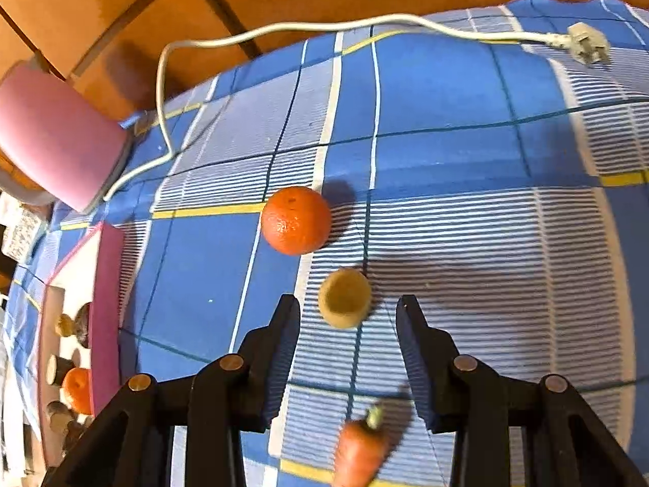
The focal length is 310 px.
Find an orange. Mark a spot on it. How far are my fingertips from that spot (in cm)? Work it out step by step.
Where the fingertips would meet: pixel (349, 305), depth ≈ 12.9 cm
Orange: pixel (296, 218), depth ≈ 16.0 cm
Forward = object depth - fingertip depth = 16.0 - 12.9 = 3.1 cm
Right of the fingertips ≈ -2.7 cm
Down from the fingertips ≈ -3.7 cm
Distance = √(forward² + right² + down²) = √(3.1² + (-2.7)² + (-3.7)²) = 5.5 cm
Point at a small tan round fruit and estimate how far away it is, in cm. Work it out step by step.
Location: (344, 299)
Opposite edges: (344, 268), (344, 327)
Apparent span = 327 - 268 = 59 px
Real span ≈ 2.8 cm
Depth = focal length × real span / apparent span = 310 × 2.8 / 59 = 14.7 cm
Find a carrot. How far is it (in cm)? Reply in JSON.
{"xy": [360, 453], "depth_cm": 10.1}
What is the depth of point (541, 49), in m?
0.182
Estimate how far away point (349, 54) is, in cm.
25.5
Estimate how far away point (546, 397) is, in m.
0.057
